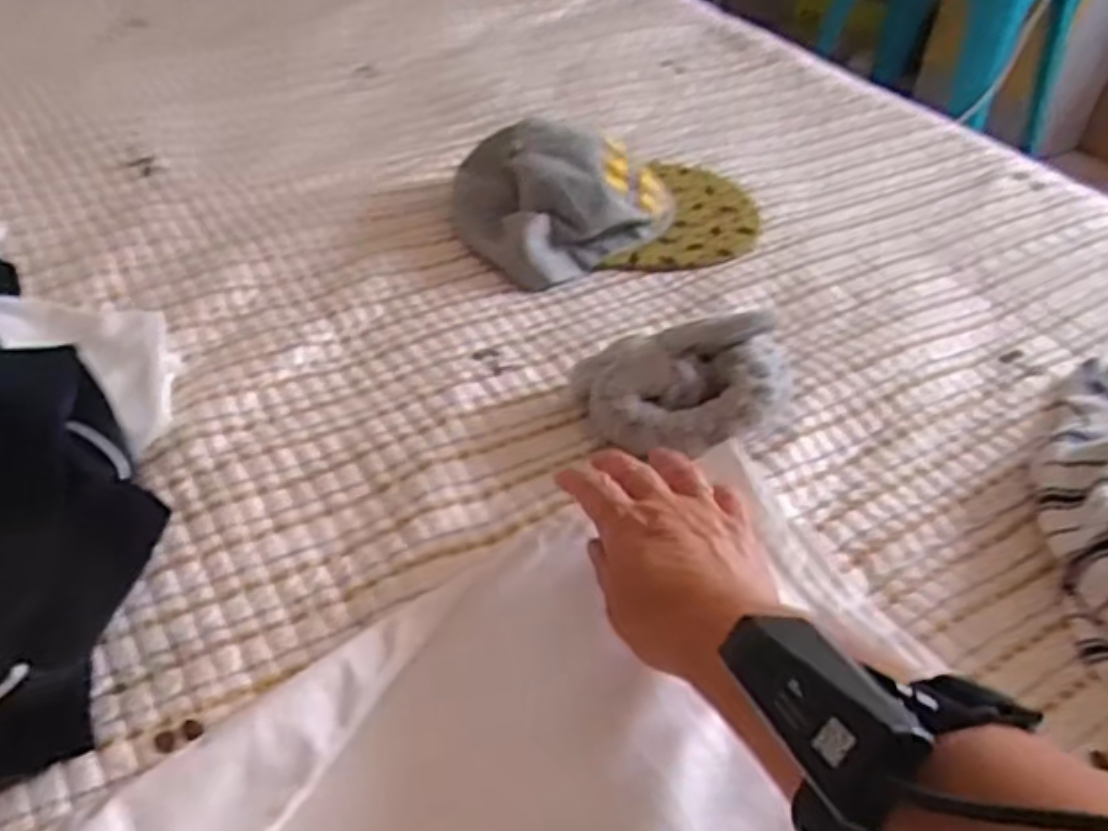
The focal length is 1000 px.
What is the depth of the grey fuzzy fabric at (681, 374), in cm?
58.8
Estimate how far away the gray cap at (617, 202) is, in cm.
79.6
